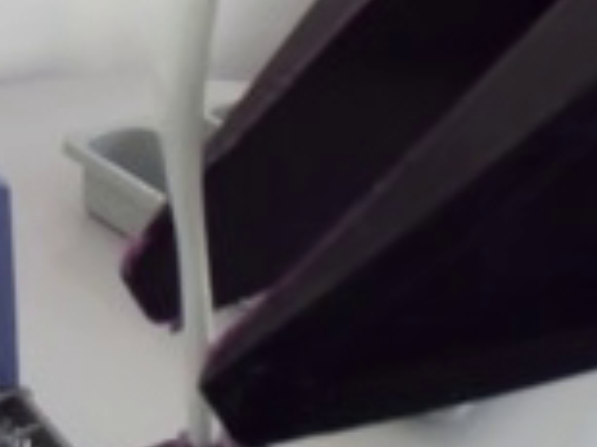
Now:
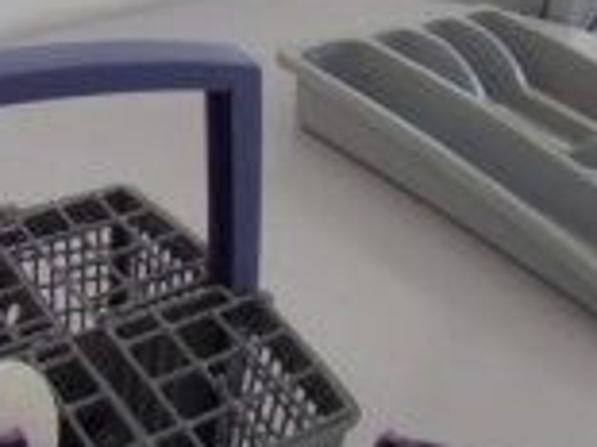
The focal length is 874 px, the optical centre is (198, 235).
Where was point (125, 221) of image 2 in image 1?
out of view
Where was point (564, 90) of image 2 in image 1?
hidden
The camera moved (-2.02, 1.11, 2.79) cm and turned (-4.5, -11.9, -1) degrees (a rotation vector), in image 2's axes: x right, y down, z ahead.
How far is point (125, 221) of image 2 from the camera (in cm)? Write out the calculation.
In image 1: out of view, so can't triangulate
Estimated depth ≈ 32.9 cm
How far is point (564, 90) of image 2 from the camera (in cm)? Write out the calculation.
In image 1: hidden, so can't triangulate
Estimated depth ≈ 73.8 cm
